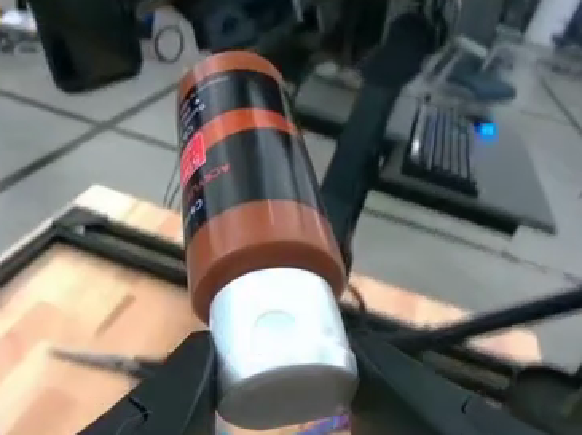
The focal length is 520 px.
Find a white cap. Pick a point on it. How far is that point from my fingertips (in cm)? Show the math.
Where the fingertips would meet: at (283, 351), depth ≈ 11.0 cm
White cap: at (289, 376), depth ≈ 9.1 cm
Ahead = object depth - fingertip depth = 9.1 - 11.0 = -1.9 cm
Right of the fingertips ≈ -0.1 cm
Down from the fingertips ≈ 0.1 cm
Distance = √(ahead² + right² + down²) = √((-1.9)² + (-0.1)² + 0.1²) = 1.9 cm
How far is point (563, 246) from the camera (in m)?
2.98
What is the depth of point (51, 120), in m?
3.15
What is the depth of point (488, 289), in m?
2.48
